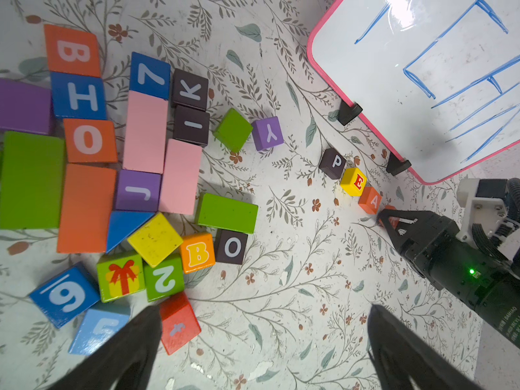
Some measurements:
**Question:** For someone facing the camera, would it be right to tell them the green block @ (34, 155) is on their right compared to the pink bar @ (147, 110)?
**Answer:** Yes

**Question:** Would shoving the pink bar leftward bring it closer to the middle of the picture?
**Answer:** No

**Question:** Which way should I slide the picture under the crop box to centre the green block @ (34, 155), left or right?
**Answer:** Right

